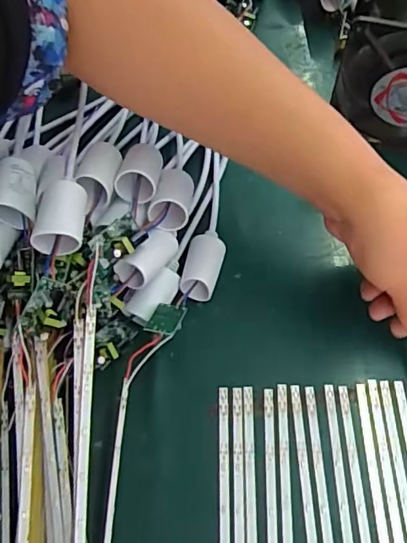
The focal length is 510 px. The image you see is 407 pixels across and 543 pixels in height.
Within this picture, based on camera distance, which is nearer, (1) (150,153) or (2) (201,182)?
(1) (150,153)

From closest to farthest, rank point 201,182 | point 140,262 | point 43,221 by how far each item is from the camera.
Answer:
point 43,221 → point 140,262 → point 201,182

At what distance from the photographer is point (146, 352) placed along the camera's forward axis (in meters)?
0.336

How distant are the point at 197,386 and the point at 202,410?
17 millimetres

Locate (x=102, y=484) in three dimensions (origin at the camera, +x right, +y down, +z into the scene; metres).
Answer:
(-0.067, 0.141, 0.341)

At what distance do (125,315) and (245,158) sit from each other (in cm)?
14.4

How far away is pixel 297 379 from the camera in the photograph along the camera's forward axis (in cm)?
36.3

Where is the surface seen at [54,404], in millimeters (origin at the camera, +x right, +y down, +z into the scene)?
(-94, 83, 323)

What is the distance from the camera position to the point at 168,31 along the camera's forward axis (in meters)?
0.293

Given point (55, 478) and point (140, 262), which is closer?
point (55, 478)

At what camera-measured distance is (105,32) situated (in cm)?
30.4

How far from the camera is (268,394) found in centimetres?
35.8

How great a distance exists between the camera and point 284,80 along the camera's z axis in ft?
0.962

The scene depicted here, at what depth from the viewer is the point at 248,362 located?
1.212ft

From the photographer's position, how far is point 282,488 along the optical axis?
334mm

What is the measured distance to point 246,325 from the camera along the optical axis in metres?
0.383

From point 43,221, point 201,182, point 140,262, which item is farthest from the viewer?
point 201,182

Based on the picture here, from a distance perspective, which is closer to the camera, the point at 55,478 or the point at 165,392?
the point at 55,478

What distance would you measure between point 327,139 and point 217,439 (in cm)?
20.7

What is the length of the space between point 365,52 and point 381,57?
1.2 cm

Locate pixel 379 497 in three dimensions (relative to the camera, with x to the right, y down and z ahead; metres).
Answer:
(0.113, 0.145, 0.331)

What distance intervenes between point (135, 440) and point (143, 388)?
0.035m

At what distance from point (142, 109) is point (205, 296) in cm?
14.2
